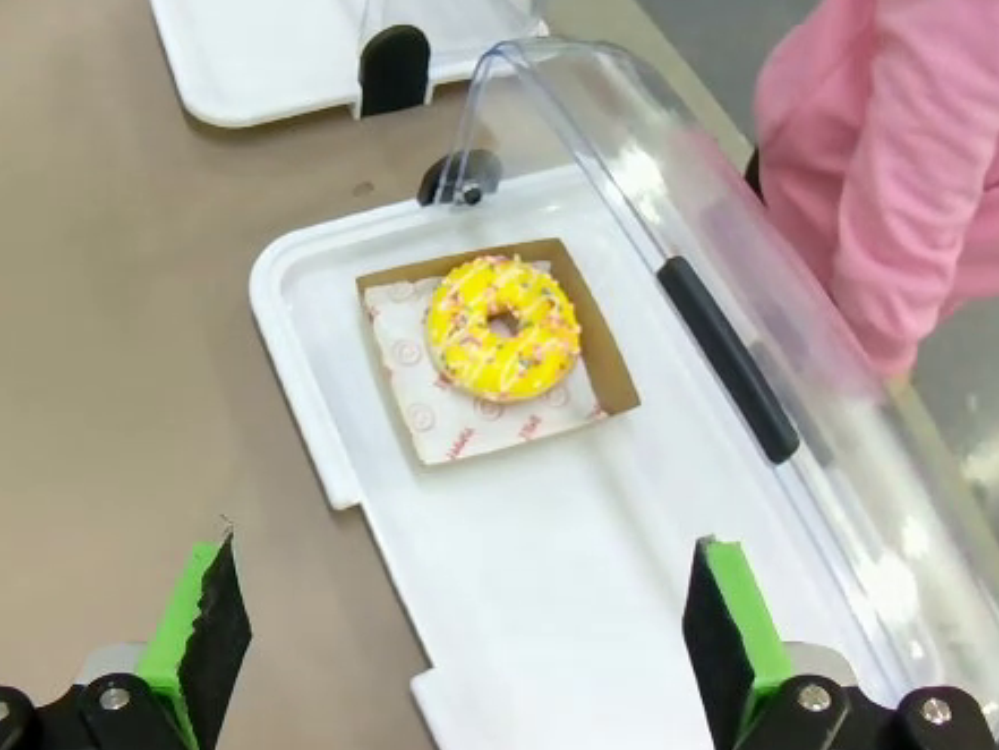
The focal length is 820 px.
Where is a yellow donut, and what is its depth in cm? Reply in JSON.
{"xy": [504, 370], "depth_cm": 48.1}
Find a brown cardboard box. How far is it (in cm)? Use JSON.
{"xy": [615, 393], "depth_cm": 49.2}
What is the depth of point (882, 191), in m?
0.431
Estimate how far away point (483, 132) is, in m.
0.494
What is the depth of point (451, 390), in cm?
49.7
